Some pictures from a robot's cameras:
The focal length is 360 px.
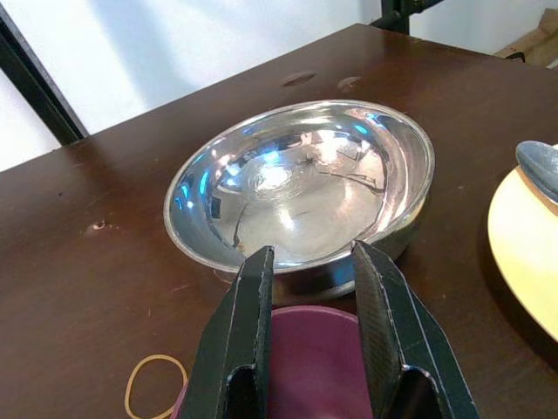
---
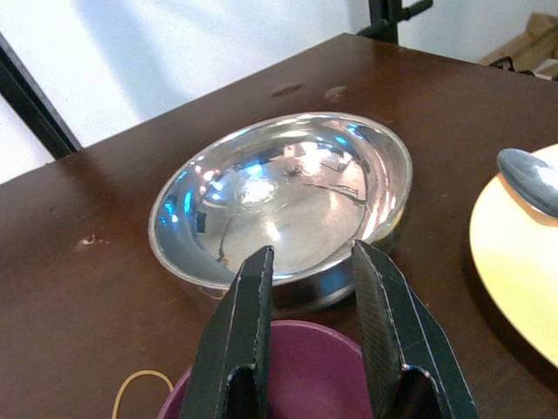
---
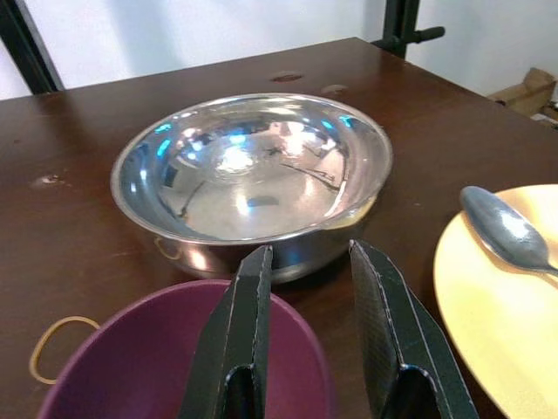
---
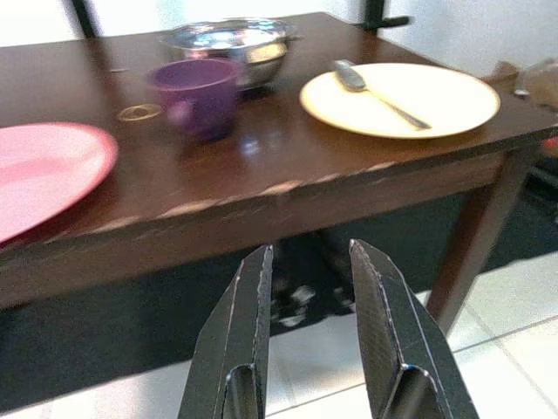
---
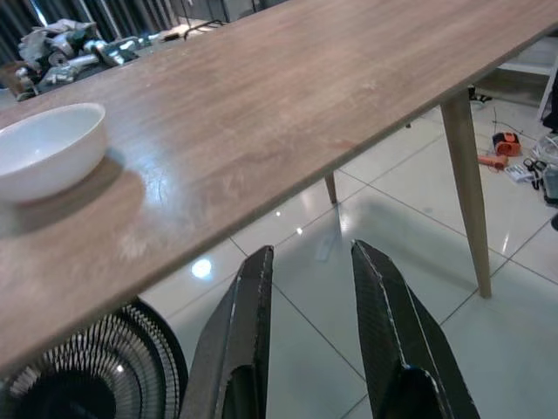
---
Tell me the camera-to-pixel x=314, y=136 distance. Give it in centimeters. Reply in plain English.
The camera is 34.5 centimeters from pixel x=314, y=136.
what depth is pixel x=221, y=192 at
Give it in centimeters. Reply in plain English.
Close to 31.1 centimeters.
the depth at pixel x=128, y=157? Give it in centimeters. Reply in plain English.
Looks like 39.5 centimeters.
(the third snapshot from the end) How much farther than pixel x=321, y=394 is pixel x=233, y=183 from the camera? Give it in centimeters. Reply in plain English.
16.0 centimeters.
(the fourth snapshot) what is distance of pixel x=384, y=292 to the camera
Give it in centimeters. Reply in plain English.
Approximately 8.1 centimeters.
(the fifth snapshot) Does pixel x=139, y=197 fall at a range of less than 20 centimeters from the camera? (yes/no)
No.
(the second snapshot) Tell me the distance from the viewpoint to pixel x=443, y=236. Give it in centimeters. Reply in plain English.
It's 25.6 centimeters away.
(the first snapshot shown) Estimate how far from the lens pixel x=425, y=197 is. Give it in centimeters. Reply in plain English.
Depth: 19.5 centimeters.
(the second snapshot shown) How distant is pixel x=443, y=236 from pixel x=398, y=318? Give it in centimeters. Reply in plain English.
I'd say 20.5 centimeters.
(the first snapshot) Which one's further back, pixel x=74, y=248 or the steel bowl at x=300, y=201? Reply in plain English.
Pixel x=74, y=248 is further away.
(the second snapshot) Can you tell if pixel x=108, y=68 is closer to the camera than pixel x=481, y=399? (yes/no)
No.
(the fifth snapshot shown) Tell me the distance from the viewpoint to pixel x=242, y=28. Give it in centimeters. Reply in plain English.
78.1 centimeters, roughly.
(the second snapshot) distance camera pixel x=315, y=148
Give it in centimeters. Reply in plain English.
It's 28.9 centimeters away.
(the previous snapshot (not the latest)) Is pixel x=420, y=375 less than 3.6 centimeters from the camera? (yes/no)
No.
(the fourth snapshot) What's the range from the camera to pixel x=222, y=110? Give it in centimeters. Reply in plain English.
Maybe 37.4 centimeters.
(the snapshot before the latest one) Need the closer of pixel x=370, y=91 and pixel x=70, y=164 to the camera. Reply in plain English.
Pixel x=70, y=164 is the nearer one.
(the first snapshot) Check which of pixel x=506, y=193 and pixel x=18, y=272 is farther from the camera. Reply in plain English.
The farther one is pixel x=18, y=272.
